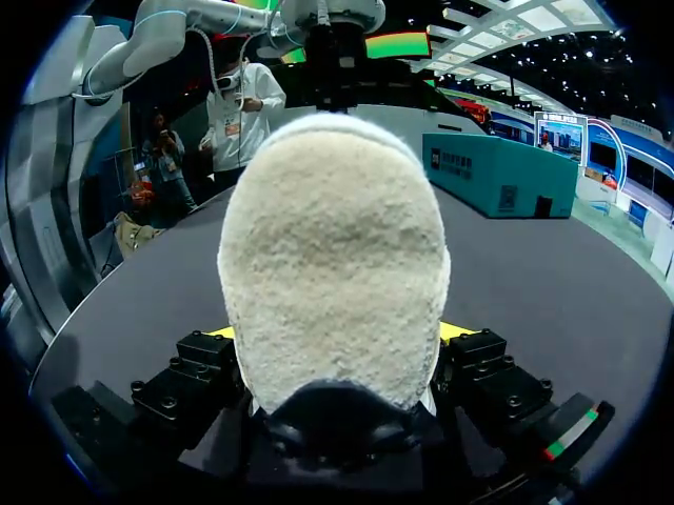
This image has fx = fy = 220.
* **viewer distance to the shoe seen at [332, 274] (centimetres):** 5
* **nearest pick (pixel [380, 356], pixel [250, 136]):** pixel [380, 356]
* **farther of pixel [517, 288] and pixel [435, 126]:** pixel [435, 126]
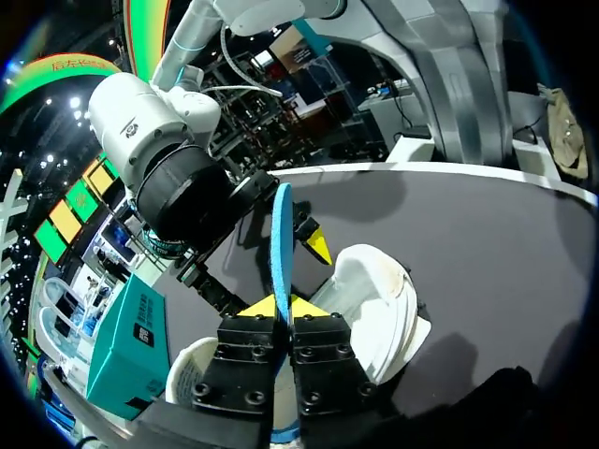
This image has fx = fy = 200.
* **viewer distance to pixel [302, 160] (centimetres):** 298
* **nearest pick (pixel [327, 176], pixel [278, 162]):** pixel [327, 176]
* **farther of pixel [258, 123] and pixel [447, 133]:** pixel [258, 123]
